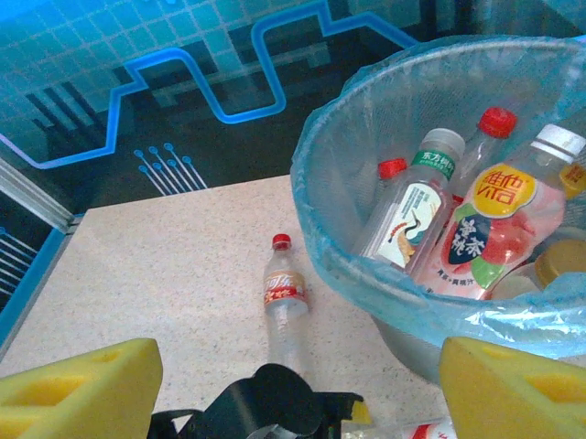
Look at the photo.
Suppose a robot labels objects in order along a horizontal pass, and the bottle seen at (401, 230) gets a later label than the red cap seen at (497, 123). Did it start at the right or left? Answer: right
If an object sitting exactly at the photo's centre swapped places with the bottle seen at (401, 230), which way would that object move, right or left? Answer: right
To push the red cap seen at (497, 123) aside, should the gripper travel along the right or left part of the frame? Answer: right
